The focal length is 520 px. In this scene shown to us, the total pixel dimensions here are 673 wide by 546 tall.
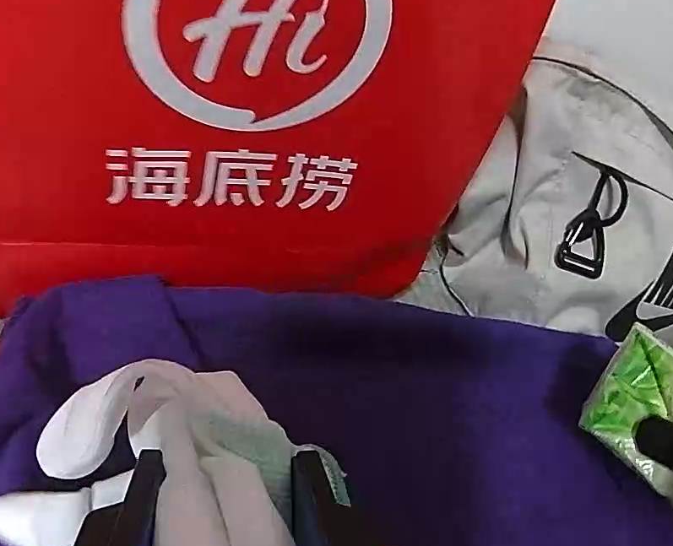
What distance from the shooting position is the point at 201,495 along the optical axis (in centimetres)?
9.1

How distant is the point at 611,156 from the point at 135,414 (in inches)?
10.91

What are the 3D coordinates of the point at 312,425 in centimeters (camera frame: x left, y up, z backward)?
(1.0, -6.9, -22.9)

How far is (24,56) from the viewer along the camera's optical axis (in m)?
0.131

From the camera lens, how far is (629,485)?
26.1 cm

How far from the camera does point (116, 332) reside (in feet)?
0.645

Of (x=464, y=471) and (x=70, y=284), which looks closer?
(x=70, y=284)

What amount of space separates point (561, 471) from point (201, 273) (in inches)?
8.77

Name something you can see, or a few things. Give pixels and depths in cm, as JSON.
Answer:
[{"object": "red Hi paper bag", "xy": [236, 27], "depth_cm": 14.7}, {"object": "tissue pack", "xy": [659, 398], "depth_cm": 19.4}, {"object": "purple towel", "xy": [447, 415], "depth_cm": 26.0}]

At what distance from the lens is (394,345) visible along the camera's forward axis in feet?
0.842

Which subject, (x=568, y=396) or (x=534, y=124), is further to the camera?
(x=568, y=396)

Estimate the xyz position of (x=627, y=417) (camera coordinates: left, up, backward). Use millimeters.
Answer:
(-136, -59, -204)

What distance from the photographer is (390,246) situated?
9.86 inches

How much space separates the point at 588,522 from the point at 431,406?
0.120 metres

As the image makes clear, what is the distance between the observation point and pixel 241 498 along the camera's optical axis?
3.66 inches

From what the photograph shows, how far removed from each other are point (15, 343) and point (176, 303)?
7.2 cm

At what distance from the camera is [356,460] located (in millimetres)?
226

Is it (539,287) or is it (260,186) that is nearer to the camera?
(260,186)
